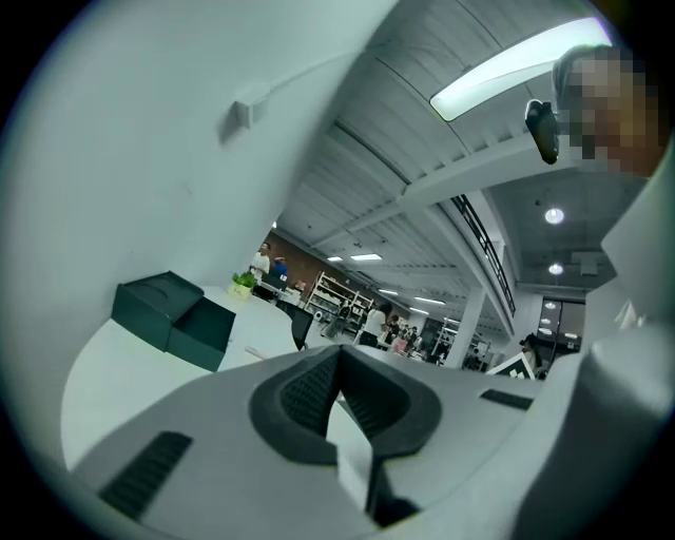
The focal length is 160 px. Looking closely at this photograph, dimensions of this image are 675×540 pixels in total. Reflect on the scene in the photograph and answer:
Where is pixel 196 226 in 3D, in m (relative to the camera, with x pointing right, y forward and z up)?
(-0.474, 0.416, 0.142)

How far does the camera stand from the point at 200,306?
15.81 inches

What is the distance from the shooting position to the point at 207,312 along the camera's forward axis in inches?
16.25

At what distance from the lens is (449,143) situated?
1011mm

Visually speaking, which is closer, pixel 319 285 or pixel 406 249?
pixel 406 249

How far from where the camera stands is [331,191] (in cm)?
258.7

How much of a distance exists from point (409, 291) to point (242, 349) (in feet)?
14.901

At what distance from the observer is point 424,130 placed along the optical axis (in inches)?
40.32

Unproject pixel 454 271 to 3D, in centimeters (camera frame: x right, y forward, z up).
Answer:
(231.3, 278.5, -5.6)

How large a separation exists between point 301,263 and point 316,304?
4.092 feet

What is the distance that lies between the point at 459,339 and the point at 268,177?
3635mm

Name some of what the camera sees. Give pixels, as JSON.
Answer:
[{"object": "box", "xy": [173, 316]}]

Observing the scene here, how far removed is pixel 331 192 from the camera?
8.536ft

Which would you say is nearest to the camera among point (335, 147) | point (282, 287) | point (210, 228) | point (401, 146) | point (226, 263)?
point (210, 228)

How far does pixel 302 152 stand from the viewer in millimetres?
1104

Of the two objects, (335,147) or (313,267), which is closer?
(335,147)

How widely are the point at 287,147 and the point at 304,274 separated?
3899 mm

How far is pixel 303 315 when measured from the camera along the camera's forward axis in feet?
6.042
